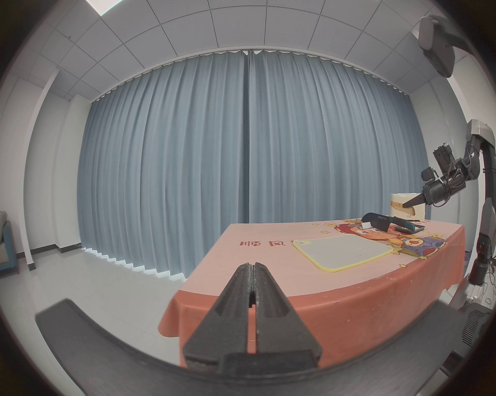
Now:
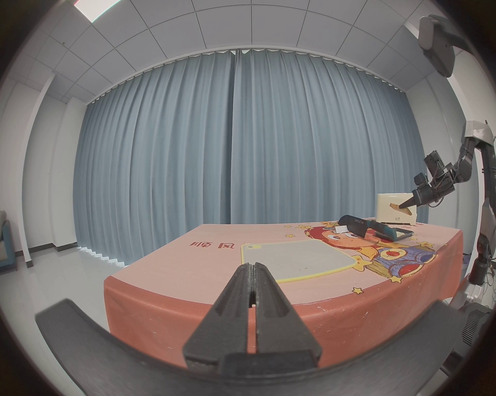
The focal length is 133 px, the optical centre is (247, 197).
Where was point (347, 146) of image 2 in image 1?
[357, 148]
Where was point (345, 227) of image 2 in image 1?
[369, 223]
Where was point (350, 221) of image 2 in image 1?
[373, 217]
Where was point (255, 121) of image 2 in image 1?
[271, 122]
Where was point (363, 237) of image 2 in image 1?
[386, 231]
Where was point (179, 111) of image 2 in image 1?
[192, 109]
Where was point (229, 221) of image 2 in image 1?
[247, 220]
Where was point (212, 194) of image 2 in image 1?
[230, 193]
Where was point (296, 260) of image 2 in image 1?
[347, 250]
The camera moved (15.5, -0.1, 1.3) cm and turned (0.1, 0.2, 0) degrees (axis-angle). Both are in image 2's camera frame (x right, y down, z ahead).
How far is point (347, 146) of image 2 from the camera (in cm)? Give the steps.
Match in image 1: (357, 148)
Lens distortion: too large to triangulate
Depth ≈ 115.4 cm
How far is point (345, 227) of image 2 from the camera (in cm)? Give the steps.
Match in image 1: (369, 223)
Lens distortion: too large to triangulate
Depth ≈ 46.0 cm
